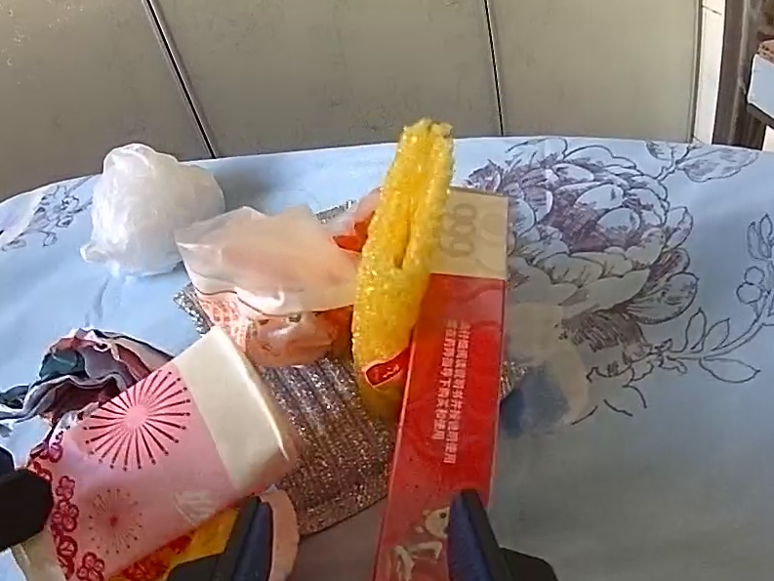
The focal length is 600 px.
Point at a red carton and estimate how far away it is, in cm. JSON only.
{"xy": [445, 444], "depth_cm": 14.1}
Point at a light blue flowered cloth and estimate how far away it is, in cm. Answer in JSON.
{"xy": [744, 444], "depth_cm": 16.2}
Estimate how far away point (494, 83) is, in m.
0.760
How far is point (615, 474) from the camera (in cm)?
17.0
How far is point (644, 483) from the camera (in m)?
0.165
